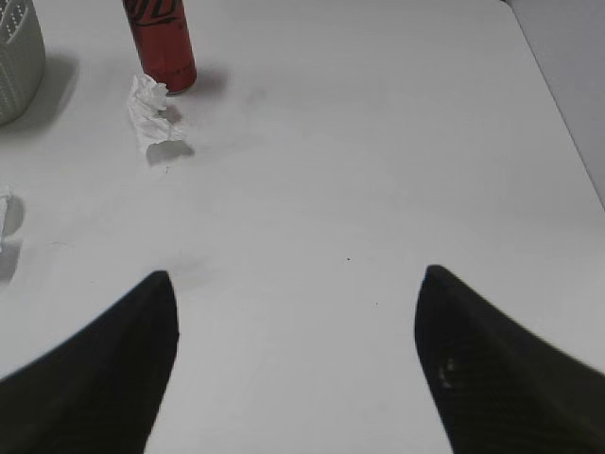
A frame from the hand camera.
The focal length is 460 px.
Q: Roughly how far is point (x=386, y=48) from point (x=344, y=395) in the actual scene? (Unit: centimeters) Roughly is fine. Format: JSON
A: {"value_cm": 44}
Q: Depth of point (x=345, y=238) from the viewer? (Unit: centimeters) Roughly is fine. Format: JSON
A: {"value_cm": 41}
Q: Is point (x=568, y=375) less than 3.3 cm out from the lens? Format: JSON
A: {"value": false}
